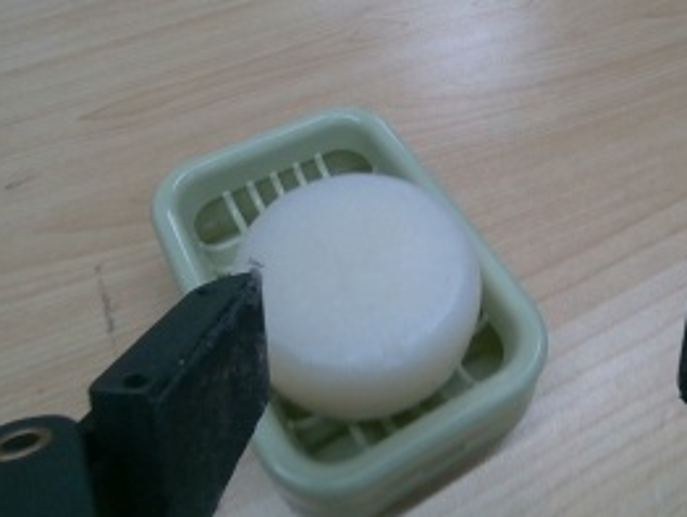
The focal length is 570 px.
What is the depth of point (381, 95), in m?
0.26
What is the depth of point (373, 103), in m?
0.25
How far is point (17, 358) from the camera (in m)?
0.18
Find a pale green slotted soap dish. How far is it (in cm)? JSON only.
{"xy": [515, 339], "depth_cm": 16.0}
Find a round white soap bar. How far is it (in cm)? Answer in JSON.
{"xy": [363, 287], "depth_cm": 14.3}
